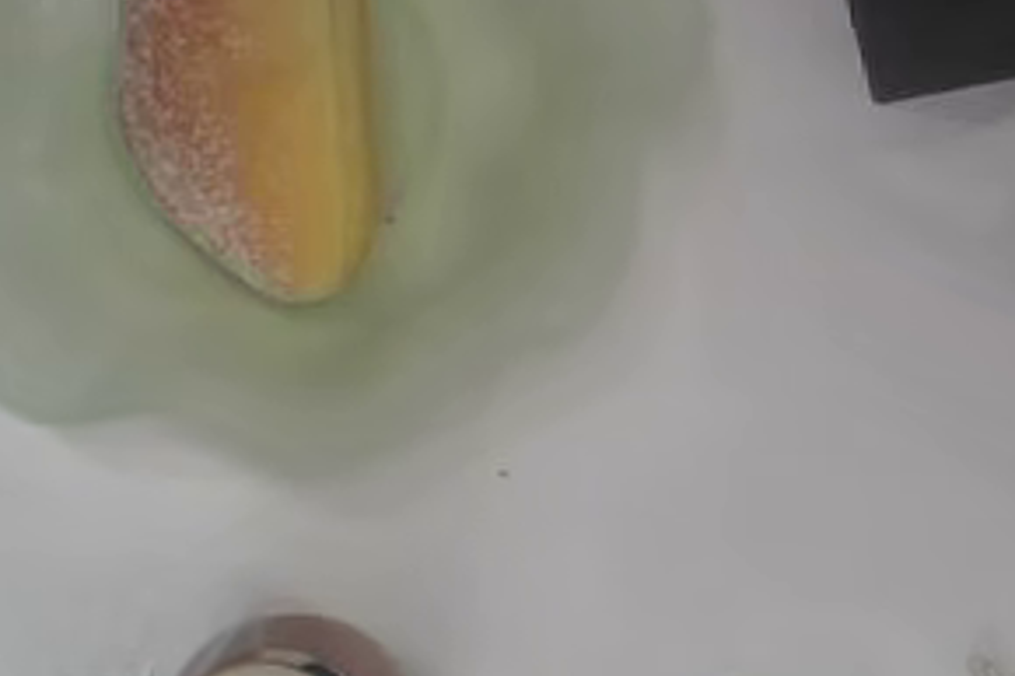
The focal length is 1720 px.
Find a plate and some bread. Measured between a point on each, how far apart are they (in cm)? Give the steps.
Plate: pixel (537, 15), depth ≈ 46.0 cm
Bread: pixel (243, 1), depth ≈ 41.1 cm
Gap across the image ≈ 7.5 cm
Depth gap = 46.0 − 41.1 = 4.9 cm
Total distance = √(gap across the image² + depth gap²) = √(7.5² + 4.9²) = 9.0 cm
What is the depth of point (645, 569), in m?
0.450
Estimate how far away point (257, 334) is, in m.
0.450
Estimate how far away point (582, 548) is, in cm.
45.1
